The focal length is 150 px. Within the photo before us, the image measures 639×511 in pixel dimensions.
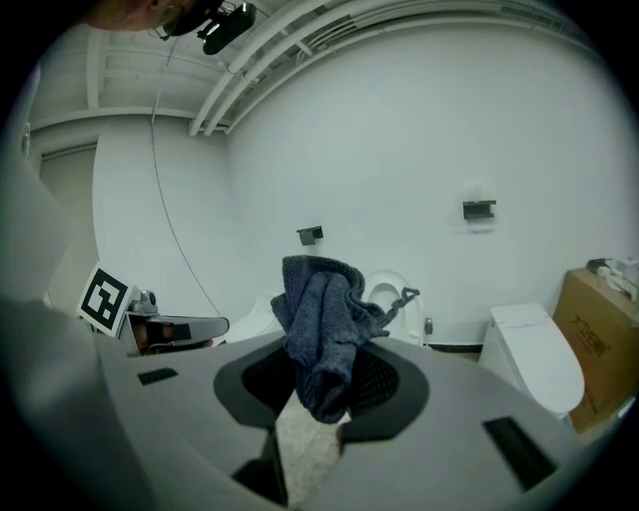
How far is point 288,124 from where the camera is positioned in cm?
105.4

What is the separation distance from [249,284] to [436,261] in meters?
1.98

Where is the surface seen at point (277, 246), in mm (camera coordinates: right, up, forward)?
(-454, 111, 1488)

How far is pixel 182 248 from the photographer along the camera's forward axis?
4.003 feet

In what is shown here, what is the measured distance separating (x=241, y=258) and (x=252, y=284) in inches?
14.70

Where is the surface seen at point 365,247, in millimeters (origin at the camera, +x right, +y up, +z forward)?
(311, 70, 1036)

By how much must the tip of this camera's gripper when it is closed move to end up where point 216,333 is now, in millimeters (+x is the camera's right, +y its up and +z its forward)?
(-133, -49, 57)

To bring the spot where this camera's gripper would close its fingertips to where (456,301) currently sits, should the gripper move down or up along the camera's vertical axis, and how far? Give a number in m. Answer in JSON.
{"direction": "down", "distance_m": 0.247}

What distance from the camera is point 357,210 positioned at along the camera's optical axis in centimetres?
99.2

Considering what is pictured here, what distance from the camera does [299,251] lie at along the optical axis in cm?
135.6

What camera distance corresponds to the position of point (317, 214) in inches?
45.73

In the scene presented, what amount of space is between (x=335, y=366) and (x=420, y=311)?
2.512 feet

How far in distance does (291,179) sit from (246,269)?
4.118 feet

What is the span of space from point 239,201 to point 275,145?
829 mm

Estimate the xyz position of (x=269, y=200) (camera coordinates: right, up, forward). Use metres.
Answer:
(-0.518, 0.560, 1.383)

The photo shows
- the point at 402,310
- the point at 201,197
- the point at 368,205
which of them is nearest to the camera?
the point at 402,310

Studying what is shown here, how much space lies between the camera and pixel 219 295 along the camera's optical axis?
1.51m

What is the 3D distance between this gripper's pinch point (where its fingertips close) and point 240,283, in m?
1.94

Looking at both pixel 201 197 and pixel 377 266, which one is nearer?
pixel 377 266

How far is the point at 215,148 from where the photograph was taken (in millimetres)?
1425

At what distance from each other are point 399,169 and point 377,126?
326 millimetres

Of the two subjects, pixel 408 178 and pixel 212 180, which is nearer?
pixel 408 178

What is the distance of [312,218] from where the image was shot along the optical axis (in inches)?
47.01

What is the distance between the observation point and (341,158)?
36.86 inches

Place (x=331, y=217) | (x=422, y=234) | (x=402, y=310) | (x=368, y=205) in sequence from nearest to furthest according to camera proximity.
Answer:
(x=402, y=310) < (x=422, y=234) < (x=368, y=205) < (x=331, y=217)

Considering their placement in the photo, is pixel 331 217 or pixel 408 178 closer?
pixel 408 178

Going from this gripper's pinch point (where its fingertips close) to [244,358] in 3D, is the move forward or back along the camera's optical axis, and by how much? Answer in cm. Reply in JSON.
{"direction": "back", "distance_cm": 5.0}
